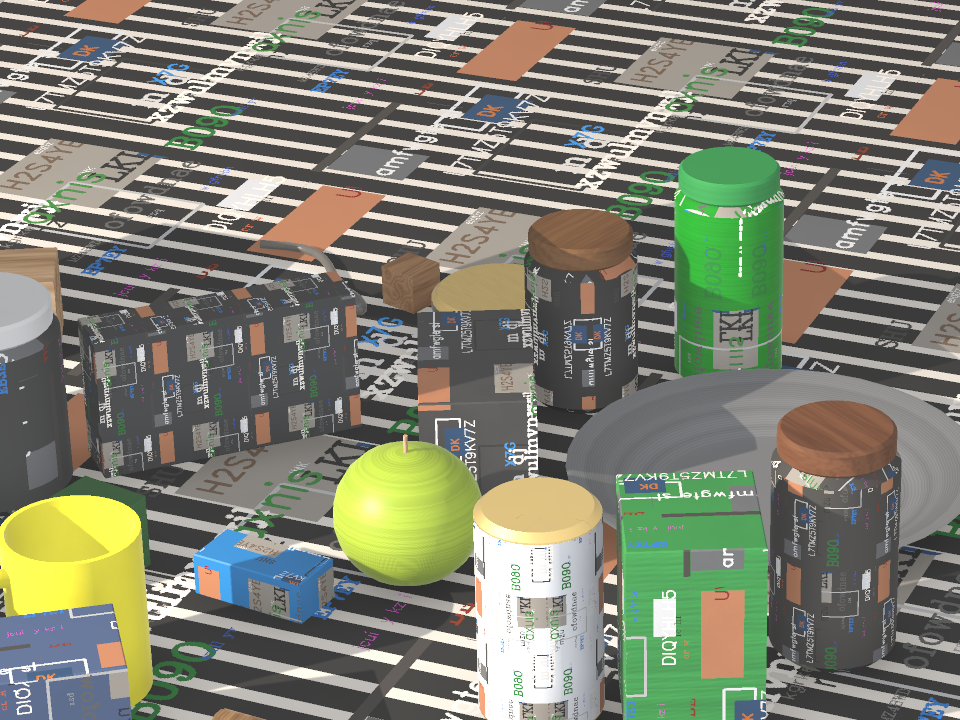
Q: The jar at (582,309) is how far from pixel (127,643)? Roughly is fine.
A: 0.4 m.
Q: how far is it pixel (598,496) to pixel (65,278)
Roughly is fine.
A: 0.5 m.
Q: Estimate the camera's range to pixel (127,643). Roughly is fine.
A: 1.8 m.
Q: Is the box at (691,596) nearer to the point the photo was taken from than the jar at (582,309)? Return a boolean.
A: True
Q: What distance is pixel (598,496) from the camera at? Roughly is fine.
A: 2.0 m.
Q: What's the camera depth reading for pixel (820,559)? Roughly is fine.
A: 1.8 m.
